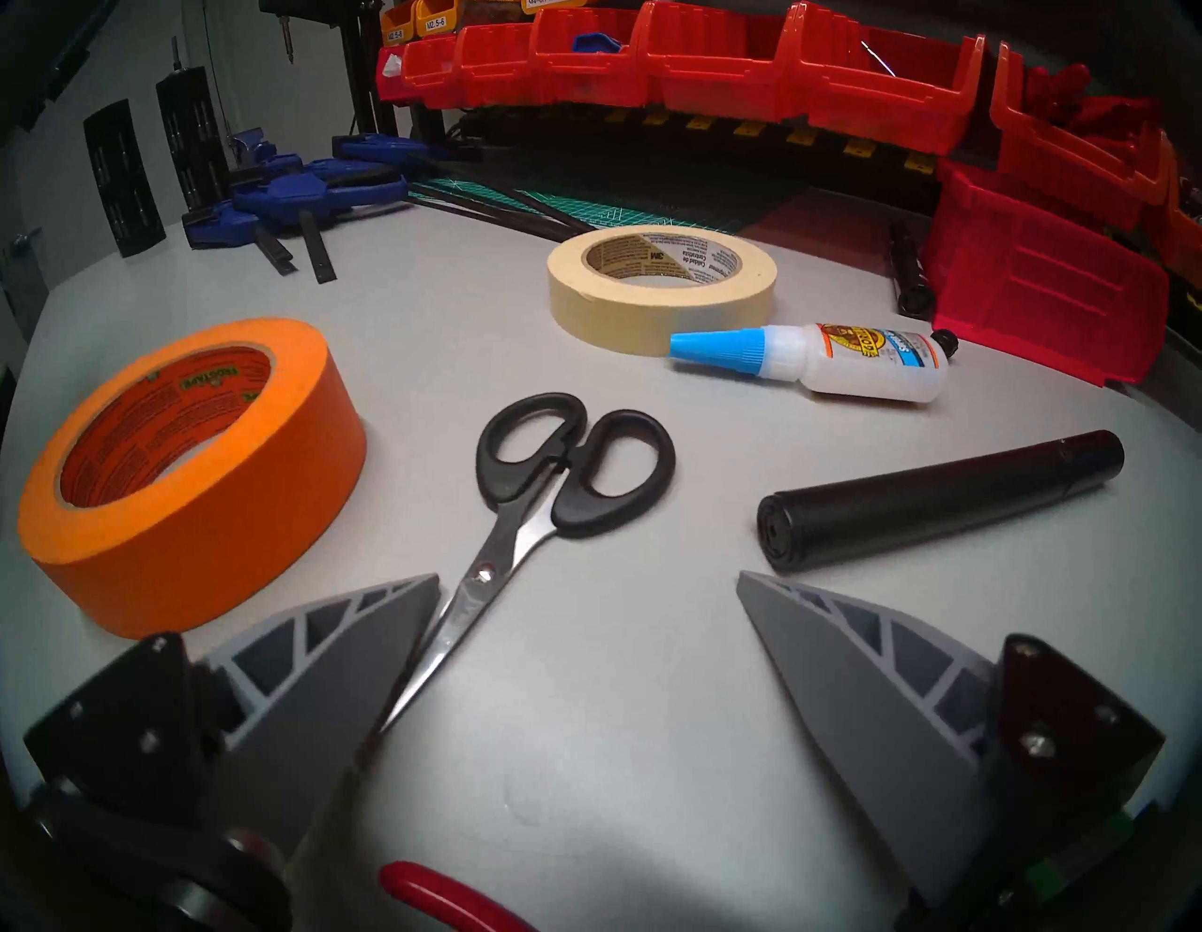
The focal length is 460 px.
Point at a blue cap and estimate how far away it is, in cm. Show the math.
Position in the image: (720, 352)
Endpoints: (669, 351), (764, 351)
Size in the image = 764 - 669 = 95 px
Real size ≈ 3.7 cm
Distance from the camera = focal length × real size / size in the image = 460 × 3.7 / 95 = 17.9 cm
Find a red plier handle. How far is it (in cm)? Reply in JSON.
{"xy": [442, 899], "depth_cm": 6.4}
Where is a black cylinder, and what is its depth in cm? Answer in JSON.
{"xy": [936, 500], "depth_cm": 11.8}
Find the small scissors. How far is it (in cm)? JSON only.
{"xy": [553, 495], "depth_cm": 14.0}
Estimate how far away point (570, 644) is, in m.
0.11
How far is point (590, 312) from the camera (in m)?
0.20
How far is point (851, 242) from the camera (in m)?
0.32
